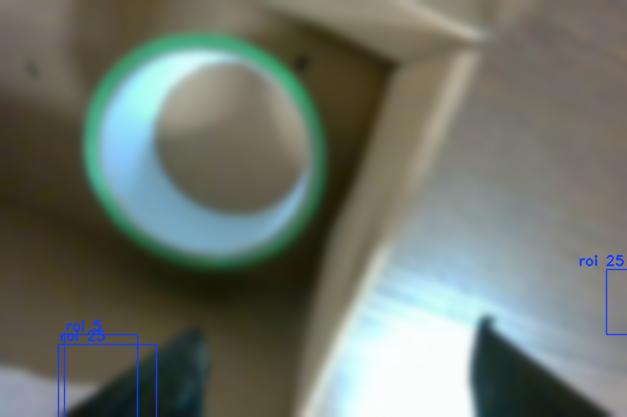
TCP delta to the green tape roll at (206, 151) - 6.8 cm to the left, then 0.9 cm up, then 12.0 cm forward.
